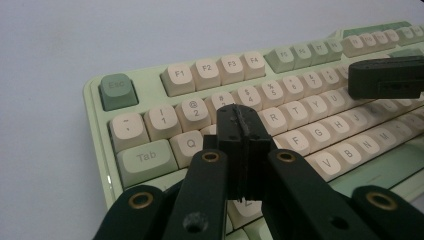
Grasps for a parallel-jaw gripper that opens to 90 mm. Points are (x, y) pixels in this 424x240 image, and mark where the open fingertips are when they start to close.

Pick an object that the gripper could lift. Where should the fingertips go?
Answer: [[81, 102], [150, 86]]

